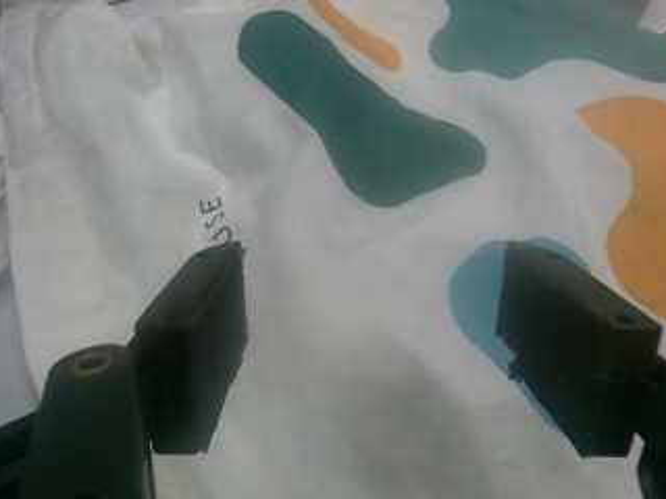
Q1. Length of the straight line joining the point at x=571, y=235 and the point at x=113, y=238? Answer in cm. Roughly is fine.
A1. Approximately 17 centimetres

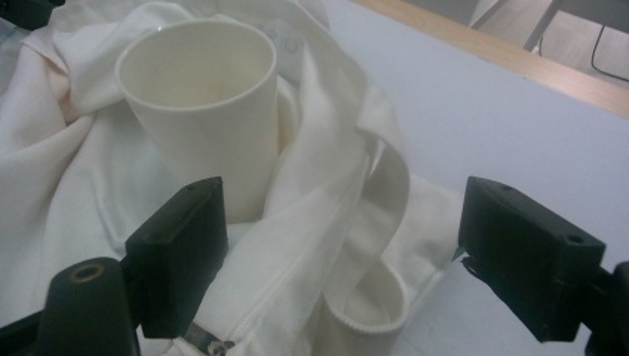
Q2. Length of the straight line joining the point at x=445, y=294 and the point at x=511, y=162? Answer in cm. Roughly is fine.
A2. Approximately 13 centimetres

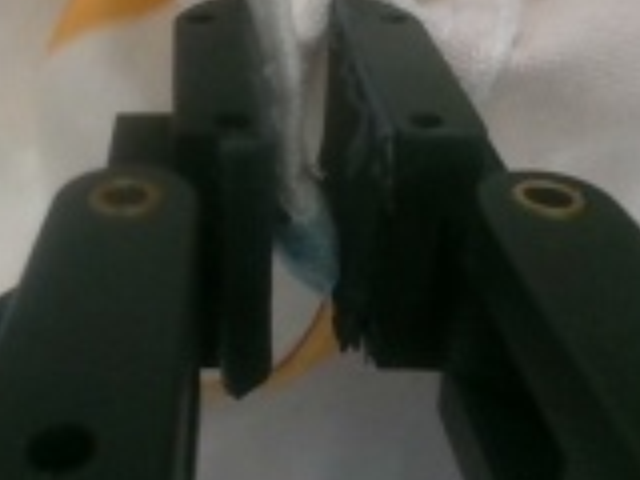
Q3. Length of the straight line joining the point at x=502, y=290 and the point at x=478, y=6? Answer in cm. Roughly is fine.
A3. Approximately 6 centimetres

